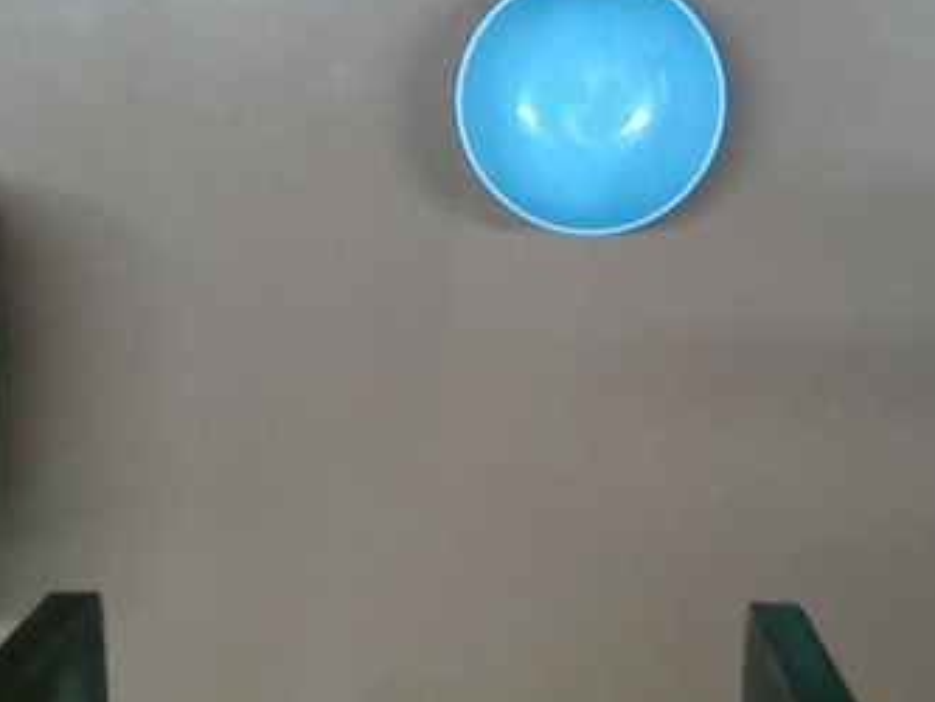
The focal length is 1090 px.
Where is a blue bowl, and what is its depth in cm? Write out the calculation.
Pixel: (588, 91)
Edges: (496, 6), (684, 194)
Size in pixels = sqrt((684 - 496)^2 + (194 - 6)^2) = 266 px
Physical size ≈ 13.6 cm
Distance = focal length * physical size / size in pixels = 1090 * 13.6 / 266 = 55.7 cm
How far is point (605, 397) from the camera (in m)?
0.634
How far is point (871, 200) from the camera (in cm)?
60.6
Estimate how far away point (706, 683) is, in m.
0.664
